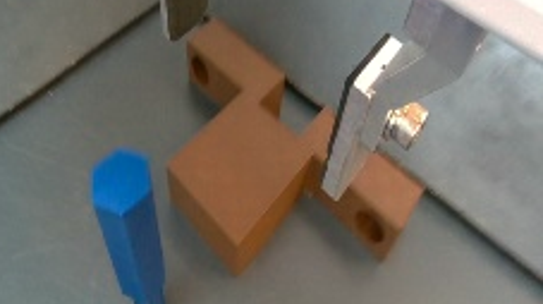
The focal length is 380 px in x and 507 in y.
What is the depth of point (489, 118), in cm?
23.7
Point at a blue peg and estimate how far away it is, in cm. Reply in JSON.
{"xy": [123, 197], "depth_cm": 12.9}
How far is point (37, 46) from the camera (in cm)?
28.5
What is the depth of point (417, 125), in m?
0.115
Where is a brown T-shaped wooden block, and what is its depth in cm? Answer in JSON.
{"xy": [238, 180], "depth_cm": 22.2}
